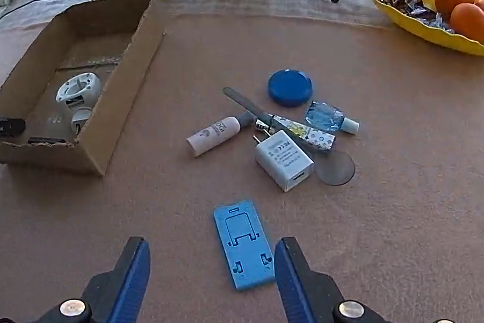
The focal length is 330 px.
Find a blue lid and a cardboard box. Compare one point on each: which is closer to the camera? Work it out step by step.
Blue lid: pixel (291, 87), depth ≈ 35.8 cm
Cardboard box: pixel (112, 39), depth ≈ 47.2 cm
Comparison: 35.8 < 47.2
Answer: blue lid
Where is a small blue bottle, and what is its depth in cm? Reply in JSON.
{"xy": [321, 114], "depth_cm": 33.3}
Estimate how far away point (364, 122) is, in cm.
33.5
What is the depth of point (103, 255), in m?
0.29
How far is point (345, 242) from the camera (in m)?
0.27
